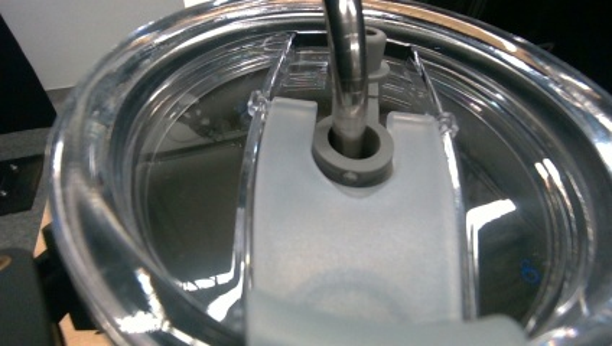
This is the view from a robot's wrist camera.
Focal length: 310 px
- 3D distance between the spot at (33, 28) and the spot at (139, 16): 0.4 meters
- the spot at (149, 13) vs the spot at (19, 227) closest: The spot at (19, 227)
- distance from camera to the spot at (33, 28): 1.3 meters
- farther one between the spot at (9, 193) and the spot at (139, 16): The spot at (139, 16)
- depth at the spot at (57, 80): 1.5 meters
